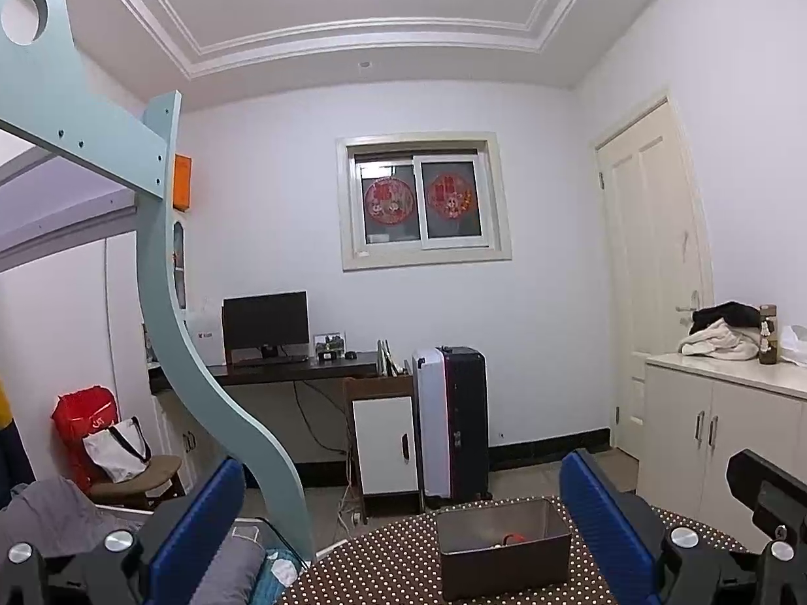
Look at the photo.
Swinging the camera to the left, is the dark monitor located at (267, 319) lost from view earlier or later than the middle of the current shot?
A. later
B. earlier
A
Suppose a fan blew on the dark monitor from the side that faces away from the centre of the picture. Which way would it get pushed, right or left?
A. left
B. right
B
